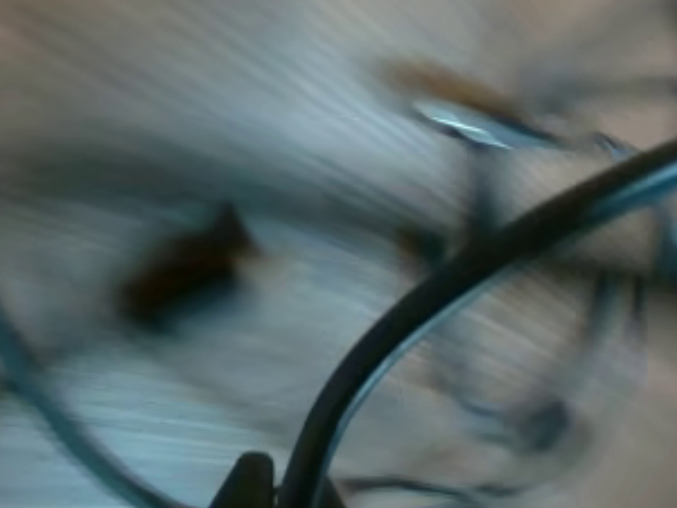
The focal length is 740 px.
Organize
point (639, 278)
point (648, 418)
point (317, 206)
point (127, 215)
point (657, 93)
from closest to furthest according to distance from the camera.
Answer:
point (127, 215)
point (317, 206)
point (657, 93)
point (639, 278)
point (648, 418)

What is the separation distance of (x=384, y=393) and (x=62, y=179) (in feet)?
0.416

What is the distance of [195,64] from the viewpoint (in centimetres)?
11.6

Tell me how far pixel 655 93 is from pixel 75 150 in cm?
16.8

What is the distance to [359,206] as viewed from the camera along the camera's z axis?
0.158m

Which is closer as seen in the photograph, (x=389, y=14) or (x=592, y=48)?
(x=389, y=14)

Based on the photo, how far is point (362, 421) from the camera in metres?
0.211

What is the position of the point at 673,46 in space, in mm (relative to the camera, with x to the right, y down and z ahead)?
(92, -57, 206)

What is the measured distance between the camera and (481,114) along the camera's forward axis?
0.168m

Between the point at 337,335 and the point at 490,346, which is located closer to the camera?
the point at 337,335

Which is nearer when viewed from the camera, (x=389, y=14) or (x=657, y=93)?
(x=389, y=14)

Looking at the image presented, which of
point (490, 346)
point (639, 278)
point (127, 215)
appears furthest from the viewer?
point (639, 278)

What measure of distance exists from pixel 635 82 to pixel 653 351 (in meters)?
0.173

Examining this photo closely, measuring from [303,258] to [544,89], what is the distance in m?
0.073

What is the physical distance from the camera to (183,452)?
6.45 inches

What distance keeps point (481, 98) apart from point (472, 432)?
0.138 m

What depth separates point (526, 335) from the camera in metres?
0.255

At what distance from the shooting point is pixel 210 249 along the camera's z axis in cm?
13.8

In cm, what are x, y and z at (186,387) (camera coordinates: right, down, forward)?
(-3.2, 2.8, 15.3)

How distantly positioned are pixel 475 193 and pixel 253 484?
0.115m

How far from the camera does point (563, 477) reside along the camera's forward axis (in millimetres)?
343

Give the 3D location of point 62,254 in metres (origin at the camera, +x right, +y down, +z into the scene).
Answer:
(-0.046, 0.000, 0.118)

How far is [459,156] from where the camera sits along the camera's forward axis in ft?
0.560
